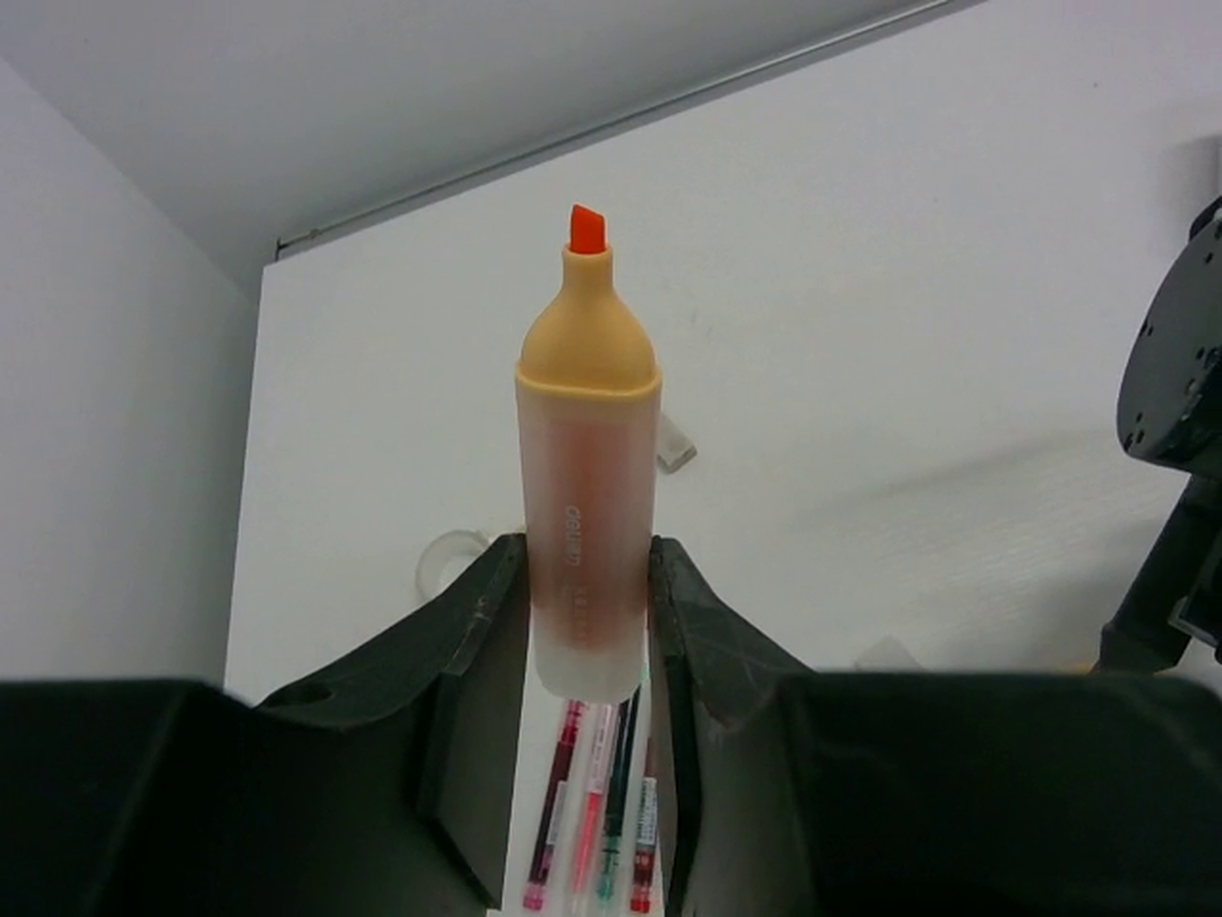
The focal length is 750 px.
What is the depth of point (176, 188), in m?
0.675
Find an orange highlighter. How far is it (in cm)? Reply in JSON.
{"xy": [587, 367], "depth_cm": 10.9}
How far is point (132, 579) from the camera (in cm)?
53.2
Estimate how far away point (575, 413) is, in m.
0.113
